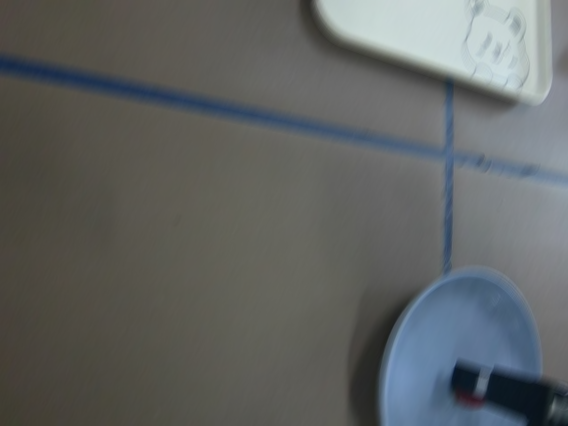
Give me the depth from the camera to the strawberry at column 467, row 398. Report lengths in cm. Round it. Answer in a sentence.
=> Seen from the camera, the strawberry at column 467, row 398 lies at a depth of 36 cm.
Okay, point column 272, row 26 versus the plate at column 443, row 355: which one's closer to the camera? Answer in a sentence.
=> In the comparison between point column 272, row 26 and the plate at column 443, row 355, the closer to the camera is point column 272, row 26.
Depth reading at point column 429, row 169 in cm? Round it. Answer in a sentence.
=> The estimated depth of point column 429, row 169 from the camera is 38 cm.
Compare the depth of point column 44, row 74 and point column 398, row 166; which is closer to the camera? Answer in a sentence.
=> Looking at point column 44, row 74 and point column 398, row 166, the camera sits closer to point column 44, row 74.
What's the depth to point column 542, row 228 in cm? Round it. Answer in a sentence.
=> Looking through the camera, point column 542, row 228 is about 46 cm away.
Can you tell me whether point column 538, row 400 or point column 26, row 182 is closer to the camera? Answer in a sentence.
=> Depth-wise, of point column 538, row 400 and point column 26, row 182, the nearer is point column 26, row 182.
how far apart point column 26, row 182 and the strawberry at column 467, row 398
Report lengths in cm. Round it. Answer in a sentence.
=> Point column 26, row 182 and the strawberry at column 467, row 398 sit about 38 cm from each other.
